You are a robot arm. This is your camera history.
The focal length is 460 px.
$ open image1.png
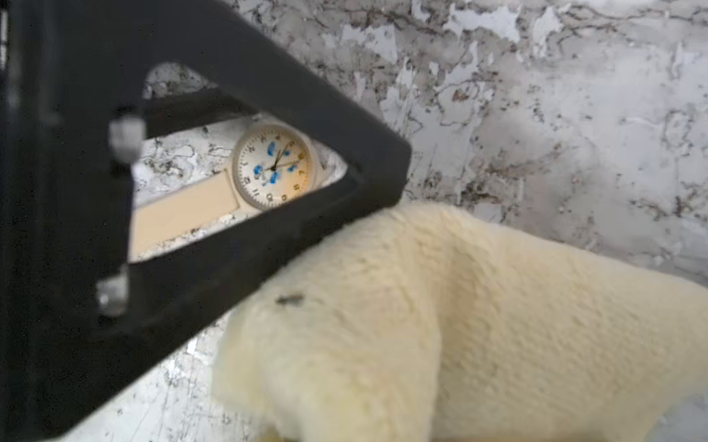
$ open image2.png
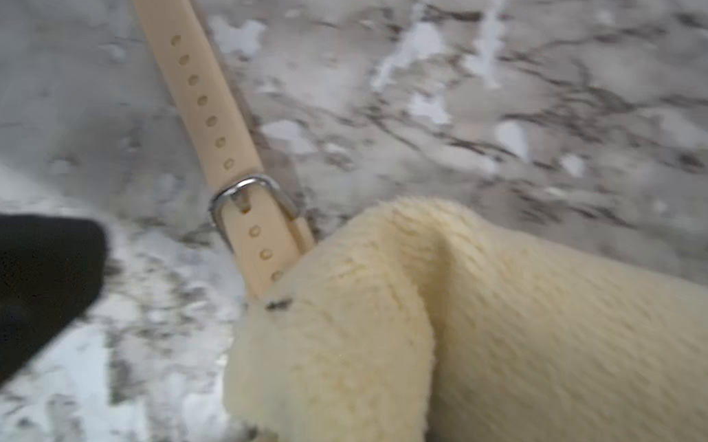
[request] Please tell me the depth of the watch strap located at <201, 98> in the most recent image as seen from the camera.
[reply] 11.1 centimeters.
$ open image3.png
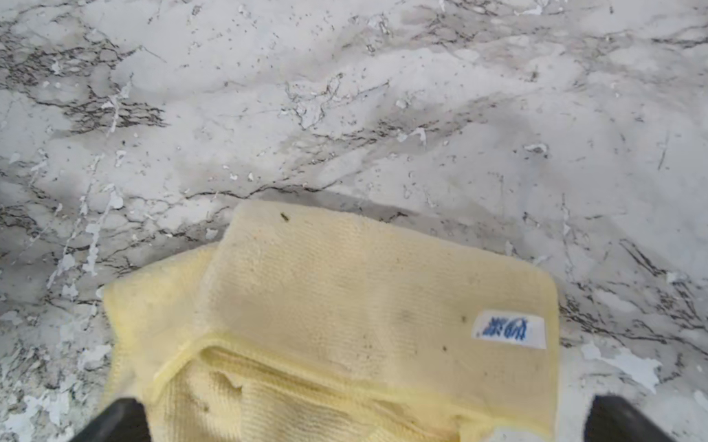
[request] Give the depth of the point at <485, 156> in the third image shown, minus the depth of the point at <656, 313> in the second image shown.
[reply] 15.5 centimeters.
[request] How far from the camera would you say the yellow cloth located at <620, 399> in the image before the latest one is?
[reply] 8.6 centimeters.
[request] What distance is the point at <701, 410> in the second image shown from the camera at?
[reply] 8.4 centimeters.
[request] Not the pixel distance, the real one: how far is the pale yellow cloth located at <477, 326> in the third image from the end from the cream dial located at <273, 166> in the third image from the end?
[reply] 9.7 centimeters.
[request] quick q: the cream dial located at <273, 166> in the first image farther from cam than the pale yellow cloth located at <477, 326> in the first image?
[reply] Yes.
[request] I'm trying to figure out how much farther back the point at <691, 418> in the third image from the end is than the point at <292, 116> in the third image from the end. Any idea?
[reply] 8.3 centimeters.
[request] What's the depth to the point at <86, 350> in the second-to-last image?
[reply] 12.2 centimeters.
